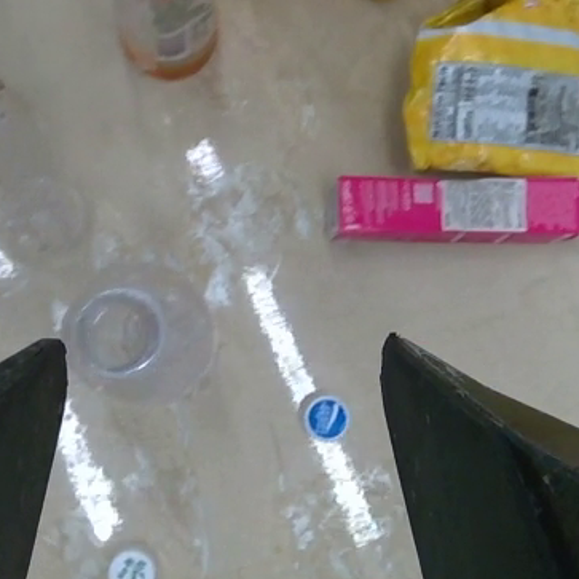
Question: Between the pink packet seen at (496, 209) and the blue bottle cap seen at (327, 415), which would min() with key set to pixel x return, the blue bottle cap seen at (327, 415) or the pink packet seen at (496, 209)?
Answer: the blue bottle cap

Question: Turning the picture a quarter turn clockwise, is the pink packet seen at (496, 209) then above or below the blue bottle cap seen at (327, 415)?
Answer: below

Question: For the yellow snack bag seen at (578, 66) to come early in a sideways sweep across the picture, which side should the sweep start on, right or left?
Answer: right

